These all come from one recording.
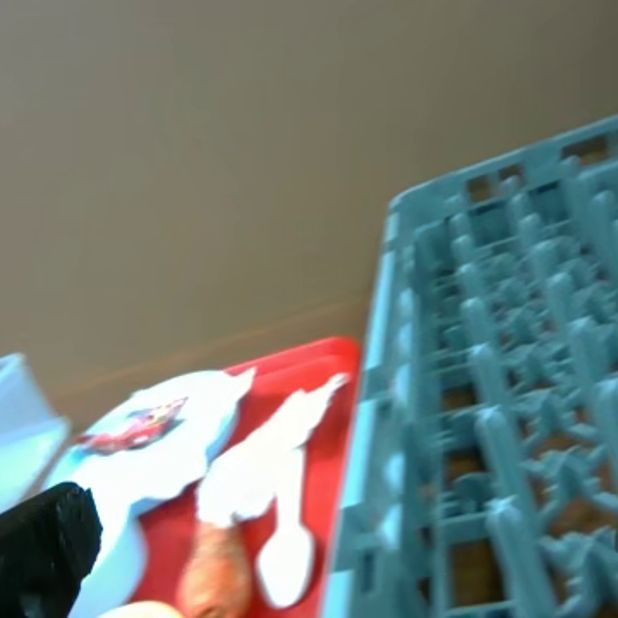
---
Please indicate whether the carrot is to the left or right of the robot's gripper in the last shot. Left.
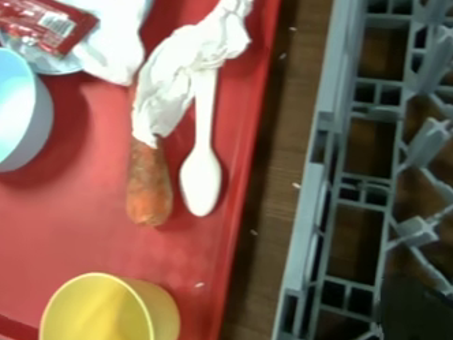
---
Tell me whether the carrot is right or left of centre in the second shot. Left.
